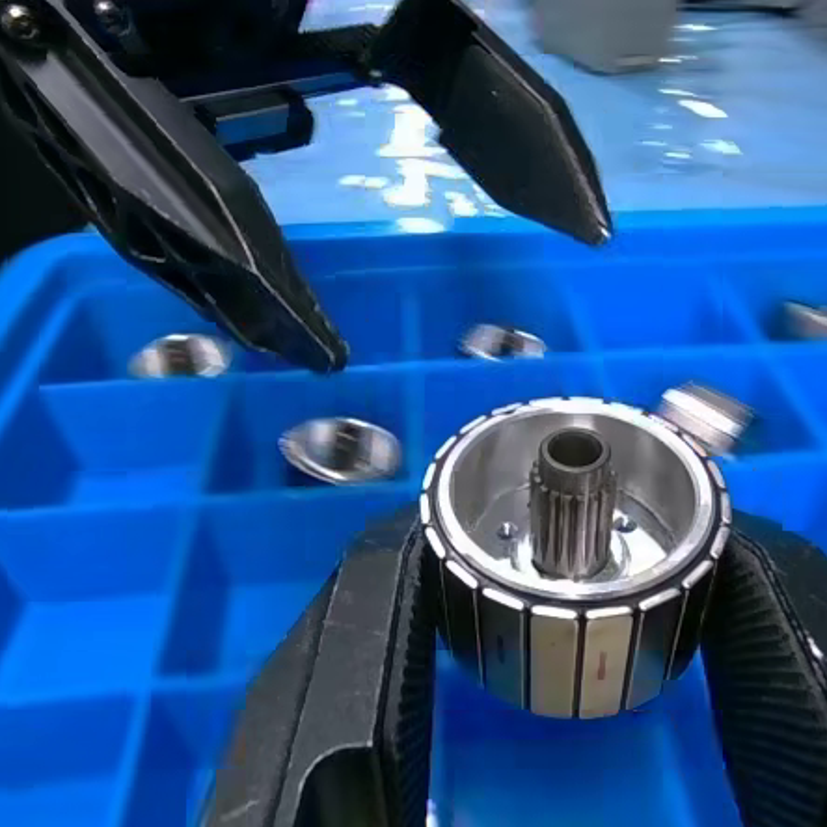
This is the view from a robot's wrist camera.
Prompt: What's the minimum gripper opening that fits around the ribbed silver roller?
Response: Around 3.1 cm.

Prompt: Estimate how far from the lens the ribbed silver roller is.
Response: Around 8.1 cm.

